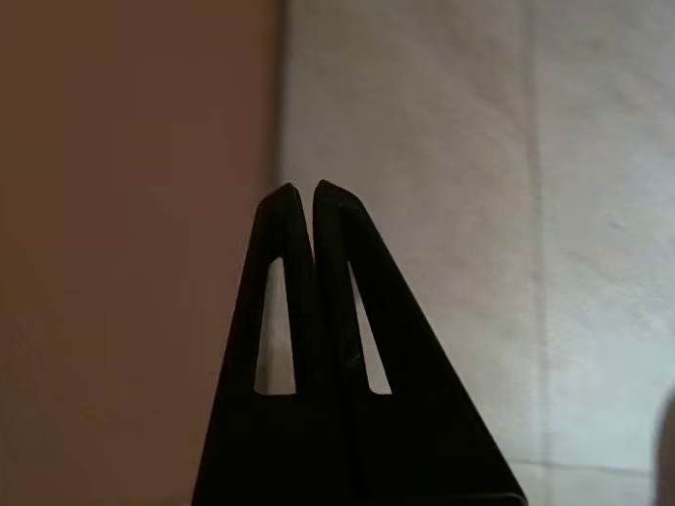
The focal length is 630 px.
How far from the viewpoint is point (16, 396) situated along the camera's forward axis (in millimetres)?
290

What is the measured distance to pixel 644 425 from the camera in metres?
0.694

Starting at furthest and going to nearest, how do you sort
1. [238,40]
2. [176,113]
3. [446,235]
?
1. [446,235]
2. [238,40]
3. [176,113]

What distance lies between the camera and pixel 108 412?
379 millimetres

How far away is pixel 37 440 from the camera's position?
12.12 inches

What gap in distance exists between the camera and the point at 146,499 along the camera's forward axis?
434 millimetres

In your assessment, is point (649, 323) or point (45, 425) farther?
point (649, 323)

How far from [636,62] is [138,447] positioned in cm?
71.1

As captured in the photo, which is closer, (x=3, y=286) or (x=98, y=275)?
(x=3, y=286)

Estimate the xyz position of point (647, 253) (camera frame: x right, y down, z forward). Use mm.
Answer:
(332, 0, 739)

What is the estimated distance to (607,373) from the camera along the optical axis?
713 mm

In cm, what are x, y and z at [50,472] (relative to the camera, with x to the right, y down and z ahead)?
(-15.3, 11.7, 32.0)

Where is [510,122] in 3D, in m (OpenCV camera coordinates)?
(0.205, -0.160, 0.801)

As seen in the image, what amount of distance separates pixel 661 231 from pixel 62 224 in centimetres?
65.0

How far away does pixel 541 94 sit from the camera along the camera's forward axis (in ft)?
2.633

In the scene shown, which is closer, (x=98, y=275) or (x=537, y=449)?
(x=98, y=275)

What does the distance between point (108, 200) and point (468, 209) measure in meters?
0.497

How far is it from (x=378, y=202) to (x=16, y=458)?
570mm

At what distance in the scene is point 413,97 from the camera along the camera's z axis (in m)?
0.828

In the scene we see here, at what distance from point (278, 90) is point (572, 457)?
0.551m

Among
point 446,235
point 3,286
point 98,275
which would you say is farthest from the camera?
point 446,235

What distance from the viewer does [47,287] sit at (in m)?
0.314

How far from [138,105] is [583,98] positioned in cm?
57.0
